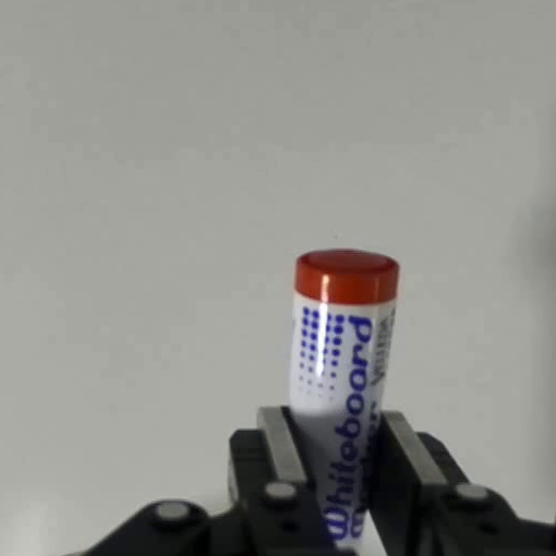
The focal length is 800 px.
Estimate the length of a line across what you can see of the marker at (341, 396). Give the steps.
Real size ~ 1.8 cm
Endpoints: (290, 392), (380, 400)
Size in pixels = sqrt((380 - 290)**2 + (400 - 392)**2) = 90 px
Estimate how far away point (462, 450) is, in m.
0.254
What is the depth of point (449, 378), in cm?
24.1
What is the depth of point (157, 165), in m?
0.211
